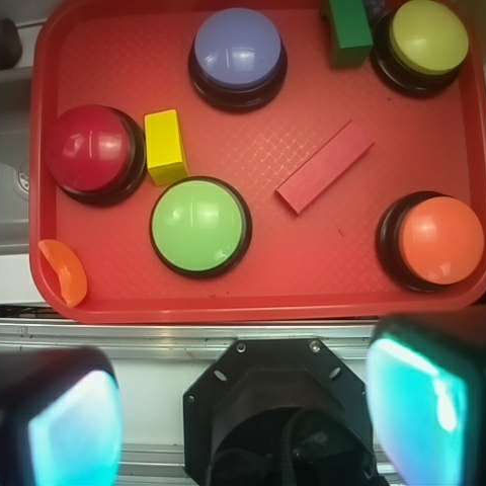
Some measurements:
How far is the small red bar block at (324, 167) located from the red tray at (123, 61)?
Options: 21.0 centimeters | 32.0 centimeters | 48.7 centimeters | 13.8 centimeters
21.0 centimeters
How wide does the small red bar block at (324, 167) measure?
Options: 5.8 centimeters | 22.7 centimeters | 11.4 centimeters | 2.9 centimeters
2.9 centimeters
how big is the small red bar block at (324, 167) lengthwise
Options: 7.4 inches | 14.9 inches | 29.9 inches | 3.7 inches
3.7 inches
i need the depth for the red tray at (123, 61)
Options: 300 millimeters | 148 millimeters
300 millimeters
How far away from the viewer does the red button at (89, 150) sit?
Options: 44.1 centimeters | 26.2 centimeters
26.2 centimeters
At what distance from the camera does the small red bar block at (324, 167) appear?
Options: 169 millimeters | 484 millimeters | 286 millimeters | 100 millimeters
286 millimeters
